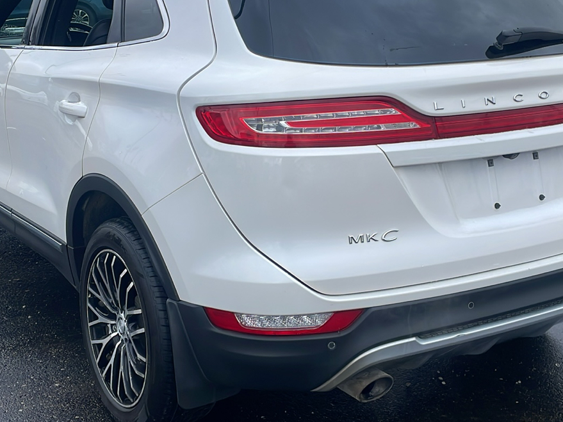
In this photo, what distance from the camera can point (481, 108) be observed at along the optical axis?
8.62 feet

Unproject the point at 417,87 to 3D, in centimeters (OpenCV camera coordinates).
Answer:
(40, -36, 253)

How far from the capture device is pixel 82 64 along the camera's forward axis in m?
3.36

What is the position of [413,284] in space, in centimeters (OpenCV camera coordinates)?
(39, 21, 258)

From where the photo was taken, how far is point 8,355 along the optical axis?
12.7ft

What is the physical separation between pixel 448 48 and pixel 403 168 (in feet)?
1.46

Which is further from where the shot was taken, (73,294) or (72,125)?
(73,294)

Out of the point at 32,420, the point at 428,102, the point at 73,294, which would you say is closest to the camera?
the point at 428,102

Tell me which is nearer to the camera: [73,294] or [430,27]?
[430,27]

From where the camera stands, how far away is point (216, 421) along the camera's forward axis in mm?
3309

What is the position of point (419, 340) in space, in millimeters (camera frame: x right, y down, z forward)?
(408, 383, 2604)

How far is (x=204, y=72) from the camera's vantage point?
8.72ft

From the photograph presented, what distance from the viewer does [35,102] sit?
368 centimetres

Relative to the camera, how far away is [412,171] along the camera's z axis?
256cm

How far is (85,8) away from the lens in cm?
367

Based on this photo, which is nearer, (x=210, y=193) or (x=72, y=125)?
(x=210, y=193)

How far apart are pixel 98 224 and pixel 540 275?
1.64 meters

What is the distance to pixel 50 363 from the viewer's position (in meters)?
3.79

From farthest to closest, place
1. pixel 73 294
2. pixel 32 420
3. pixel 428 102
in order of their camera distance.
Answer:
pixel 73 294 > pixel 32 420 > pixel 428 102

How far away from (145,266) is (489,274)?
1.09 meters

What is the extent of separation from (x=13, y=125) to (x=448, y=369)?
2.22 meters

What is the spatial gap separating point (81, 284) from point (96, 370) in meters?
0.34

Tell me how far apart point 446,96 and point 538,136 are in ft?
1.23
